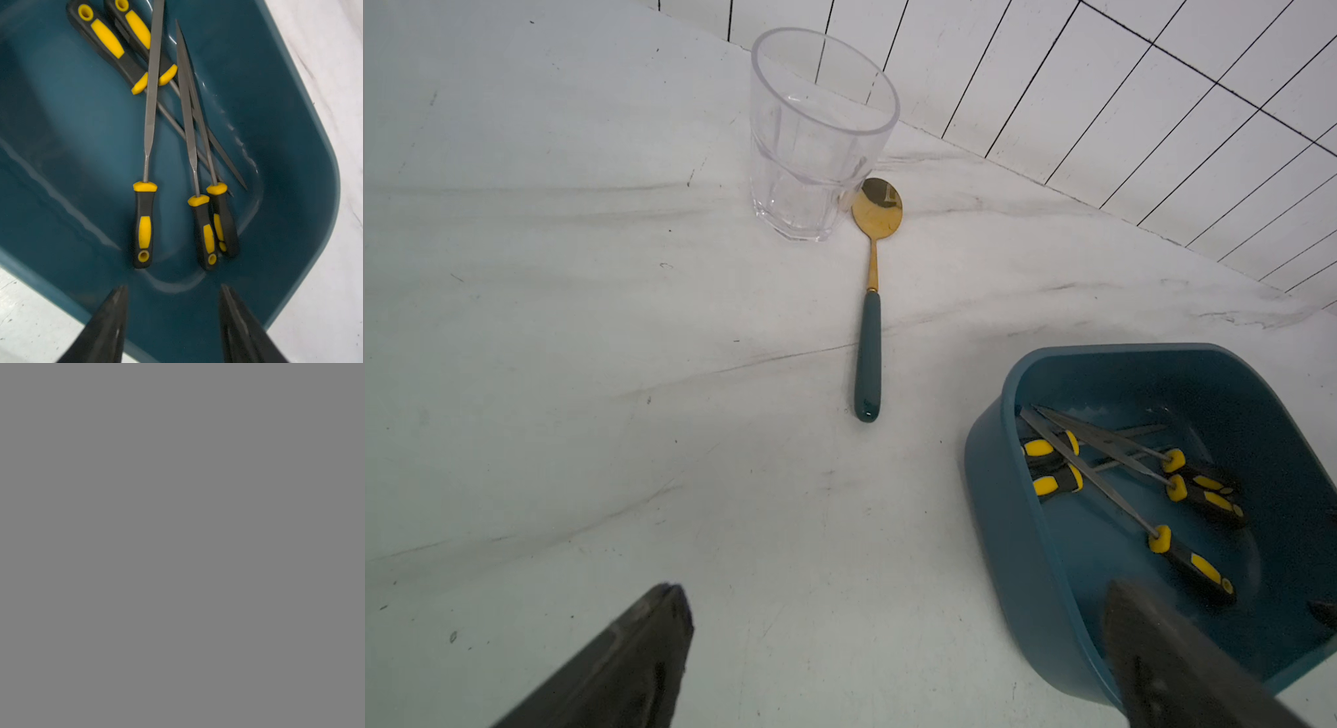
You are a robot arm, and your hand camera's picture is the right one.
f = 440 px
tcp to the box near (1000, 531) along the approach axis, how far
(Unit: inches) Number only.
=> 3.7
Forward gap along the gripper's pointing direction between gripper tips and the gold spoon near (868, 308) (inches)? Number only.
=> 7.9
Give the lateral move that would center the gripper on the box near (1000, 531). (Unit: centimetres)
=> 5.8 right
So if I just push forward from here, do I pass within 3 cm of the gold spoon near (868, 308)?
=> Yes.
